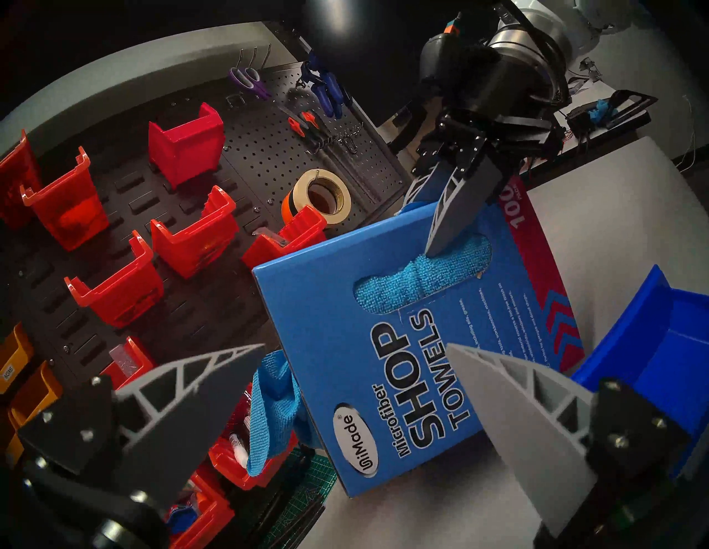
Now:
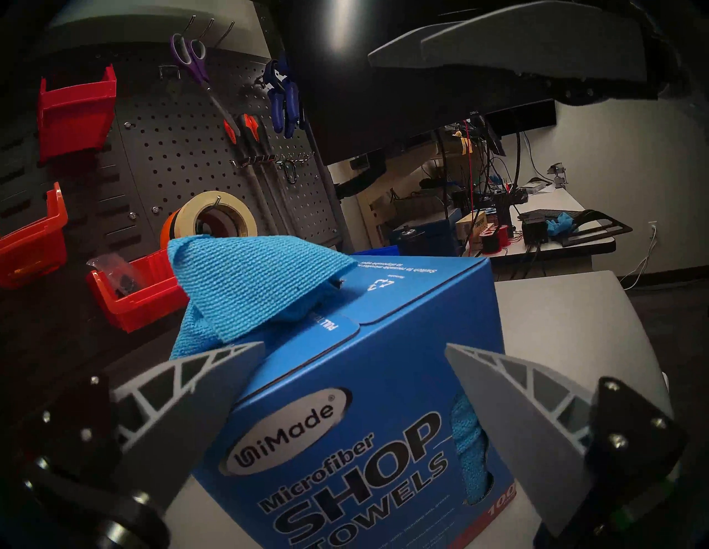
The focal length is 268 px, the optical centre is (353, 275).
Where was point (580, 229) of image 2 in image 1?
[618, 111]
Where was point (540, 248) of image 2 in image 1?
[589, 137]
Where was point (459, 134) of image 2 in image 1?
hidden
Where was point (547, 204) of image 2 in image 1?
[588, 99]
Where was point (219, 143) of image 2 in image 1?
[292, 141]
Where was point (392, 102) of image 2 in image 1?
[414, 56]
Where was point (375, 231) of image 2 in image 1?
hidden
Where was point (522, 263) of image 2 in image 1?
[578, 155]
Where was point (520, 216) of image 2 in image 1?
[566, 117]
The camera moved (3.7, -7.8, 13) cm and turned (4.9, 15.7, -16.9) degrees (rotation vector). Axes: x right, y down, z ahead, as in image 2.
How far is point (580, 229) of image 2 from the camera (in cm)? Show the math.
Match in image 1: (618, 111)
Lens distortion: too large to triangulate
Depth by eye ~ 76.6 cm
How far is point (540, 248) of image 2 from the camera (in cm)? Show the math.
Match in image 1: (589, 137)
Lens distortion: too large to triangulate
Depth by eye ~ 75.0 cm
